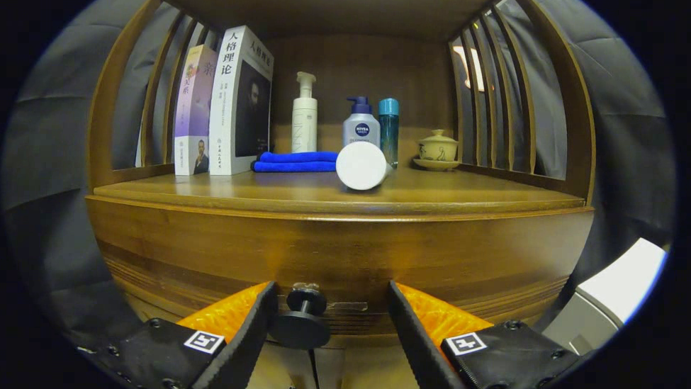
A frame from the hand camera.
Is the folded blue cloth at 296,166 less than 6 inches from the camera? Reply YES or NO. NO
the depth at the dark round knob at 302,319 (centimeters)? I'd say 10.7 centimeters.
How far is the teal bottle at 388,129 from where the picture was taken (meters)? 0.385 meters or so.
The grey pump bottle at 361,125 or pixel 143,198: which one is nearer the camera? That's pixel 143,198.
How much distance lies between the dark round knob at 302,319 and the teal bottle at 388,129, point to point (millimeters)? Straight line: 360 millimeters.
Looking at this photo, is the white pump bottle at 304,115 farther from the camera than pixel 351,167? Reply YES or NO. YES
